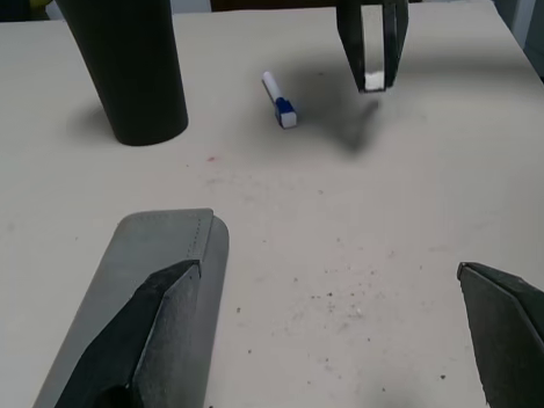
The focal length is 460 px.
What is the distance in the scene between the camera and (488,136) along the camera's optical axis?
33.0 centimetres

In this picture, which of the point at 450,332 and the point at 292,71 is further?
the point at 292,71

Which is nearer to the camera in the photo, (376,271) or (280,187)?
(376,271)

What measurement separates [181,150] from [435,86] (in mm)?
231

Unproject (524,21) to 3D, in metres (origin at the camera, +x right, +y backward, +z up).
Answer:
(0.716, -1.282, 0.518)

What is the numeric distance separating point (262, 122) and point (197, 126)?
0.054 meters

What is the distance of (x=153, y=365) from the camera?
0.084 m

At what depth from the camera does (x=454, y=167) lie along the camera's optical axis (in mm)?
300

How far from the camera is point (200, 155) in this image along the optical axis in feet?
1.114

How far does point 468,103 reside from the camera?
374 mm

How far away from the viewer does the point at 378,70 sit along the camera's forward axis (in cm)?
28.0

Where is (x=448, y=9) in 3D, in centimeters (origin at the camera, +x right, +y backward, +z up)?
(23.1, -59.9, 25.5)

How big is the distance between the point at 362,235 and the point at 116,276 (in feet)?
0.423

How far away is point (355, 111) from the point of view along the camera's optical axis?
37.9 cm

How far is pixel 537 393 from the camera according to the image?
0.255ft

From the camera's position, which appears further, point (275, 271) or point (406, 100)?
point (406, 100)

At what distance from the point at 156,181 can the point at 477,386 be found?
0.761ft

